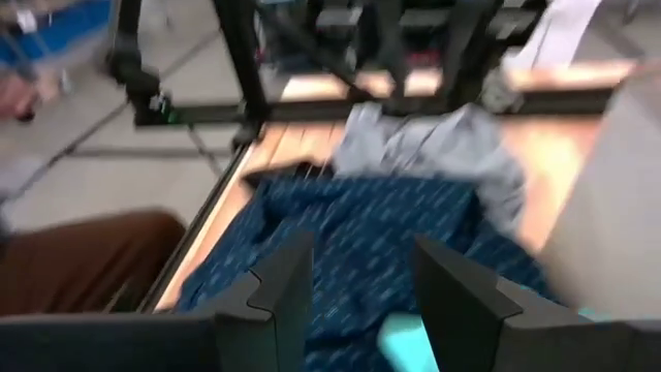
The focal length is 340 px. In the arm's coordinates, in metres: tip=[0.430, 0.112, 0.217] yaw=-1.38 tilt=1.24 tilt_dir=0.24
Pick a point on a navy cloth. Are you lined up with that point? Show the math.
Navy cloth: pixel (364, 215)
Spot straight below the gripper: below the image
Error right in the image ≈ -0.001 m
Error up in the image ≈ 0.122 m
Image right, in the arm's axes = (cos(yaw), sin(yaw)) = (cos(-1.38), sin(-1.38)) = (0.190, -0.982)
Image up, in the arm's axes = (-sin(yaw), cos(yaw)) = (0.982, 0.190)
Move = error right × image right + error up × image up = -0.001 × (0.190, -0.982) + 0.122 × (0.982, 0.190) = (0.120, 0.024) m
New position = tip + move = (0.430, 0.112) + (0.120, 0.024) = (0.550, 0.136) m
Distance to move = √(0.120² + 0.024²) = 0.122 m
Lined up (within 0.02 m)? 0.122 ≥ 0.02, so no
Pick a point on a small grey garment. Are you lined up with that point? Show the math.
Small grey garment: pixel (446, 146)
Spot straight below the gripper: below the image
Error right in the image ≈ 0.101 m
Error up in the image ≈ 0.254 m
Image right, in the arm's axes = (cos(yaw), sin(yaw)) = (cos(-1.38), sin(-1.38)) = (0.190, -0.982)
Image up, in the arm's axes = (-sin(yaw), cos(yaw)) = (0.982, 0.190)
Move = error right × image right + error up × image up = 0.101 × (0.190, -0.982) + 0.254 × (0.982, 0.190) = (0.269, -0.051) m
New position = tip + move = (0.430, 0.112) + (0.269, -0.051) = (0.699, 0.061) m
Distance to move = √(0.269² + (-0.051)²) = 0.274 m
Lined up (within 0.02 m)? 0.274 ≥ 0.02, so no
